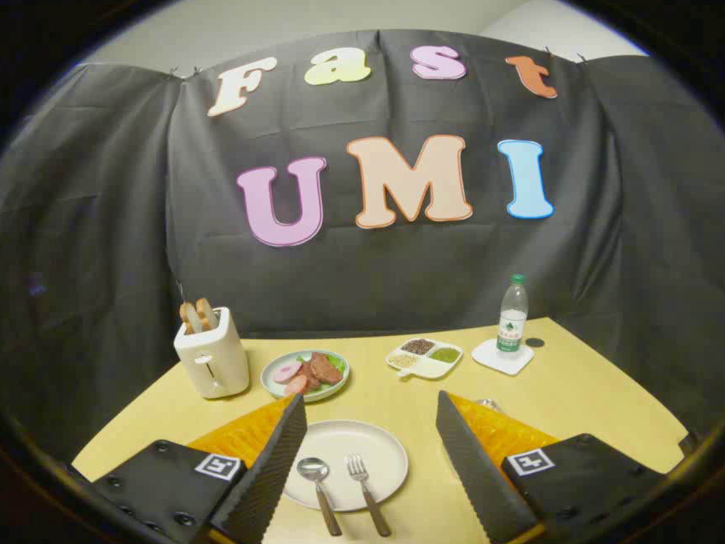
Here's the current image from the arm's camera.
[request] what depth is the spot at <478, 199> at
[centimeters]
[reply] Around 72.2 cm.
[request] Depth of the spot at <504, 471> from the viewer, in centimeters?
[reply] Around 5.6 cm.
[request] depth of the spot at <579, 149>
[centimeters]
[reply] Around 61.5 cm.
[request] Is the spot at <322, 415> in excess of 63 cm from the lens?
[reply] No.
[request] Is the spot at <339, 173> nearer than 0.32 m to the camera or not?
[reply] No.
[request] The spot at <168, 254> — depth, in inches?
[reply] Around 32.8 in.
